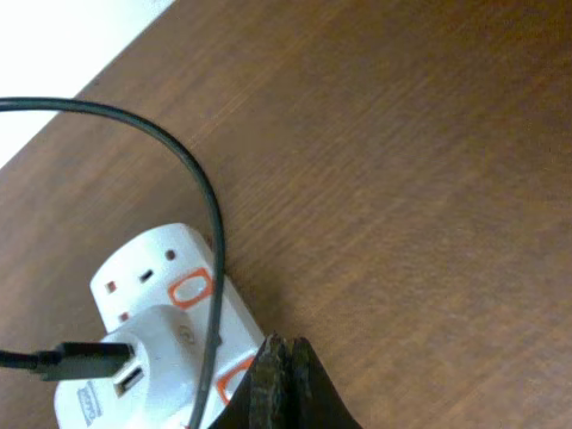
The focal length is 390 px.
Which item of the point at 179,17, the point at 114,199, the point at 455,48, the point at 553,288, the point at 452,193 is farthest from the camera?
the point at 179,17

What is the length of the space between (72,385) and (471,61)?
254 mm

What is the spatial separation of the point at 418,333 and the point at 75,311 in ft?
0.707

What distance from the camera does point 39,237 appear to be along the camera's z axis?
0.973 feet

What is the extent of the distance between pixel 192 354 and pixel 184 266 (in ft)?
0.194

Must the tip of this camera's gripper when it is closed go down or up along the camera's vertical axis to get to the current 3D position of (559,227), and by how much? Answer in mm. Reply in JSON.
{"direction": "up", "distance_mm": 29}

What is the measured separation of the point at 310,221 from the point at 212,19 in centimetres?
20.0

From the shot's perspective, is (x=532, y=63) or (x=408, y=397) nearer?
(x=408, y=397)

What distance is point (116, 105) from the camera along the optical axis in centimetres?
31.8

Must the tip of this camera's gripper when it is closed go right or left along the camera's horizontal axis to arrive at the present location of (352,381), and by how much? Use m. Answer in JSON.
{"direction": "right", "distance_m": 0.029}

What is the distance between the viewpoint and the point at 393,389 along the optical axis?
16.9 centimetres

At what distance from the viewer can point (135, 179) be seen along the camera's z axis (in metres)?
0.278

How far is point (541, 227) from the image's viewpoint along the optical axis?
6.71 inches

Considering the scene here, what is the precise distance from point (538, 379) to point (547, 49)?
0.533ft

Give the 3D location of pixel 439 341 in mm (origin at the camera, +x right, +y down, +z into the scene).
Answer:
(68, 56, 170)

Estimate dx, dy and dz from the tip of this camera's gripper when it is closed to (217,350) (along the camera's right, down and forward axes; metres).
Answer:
(-0.032, 0.027, 0.081)

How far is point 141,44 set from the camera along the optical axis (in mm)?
335

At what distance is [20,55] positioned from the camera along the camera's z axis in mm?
302

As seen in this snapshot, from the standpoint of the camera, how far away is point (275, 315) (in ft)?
0.661

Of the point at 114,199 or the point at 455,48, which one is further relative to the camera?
the point at 114,199

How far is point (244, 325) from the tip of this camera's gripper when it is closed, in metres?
0.095

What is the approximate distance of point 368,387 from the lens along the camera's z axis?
0.173m

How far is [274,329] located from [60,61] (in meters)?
0.288

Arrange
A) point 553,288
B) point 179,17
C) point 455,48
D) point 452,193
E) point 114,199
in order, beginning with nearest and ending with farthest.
point 553,288 → point 452,193 → point 455,48 → point 114,199 → point 179,17

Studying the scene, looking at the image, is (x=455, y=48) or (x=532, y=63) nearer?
(x=532, y=63)

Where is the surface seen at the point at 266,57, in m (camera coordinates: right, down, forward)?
(-0.014, -0.110, 0.271)

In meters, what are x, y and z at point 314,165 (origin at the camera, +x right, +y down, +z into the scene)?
(0.016, -0.029, 0.226)
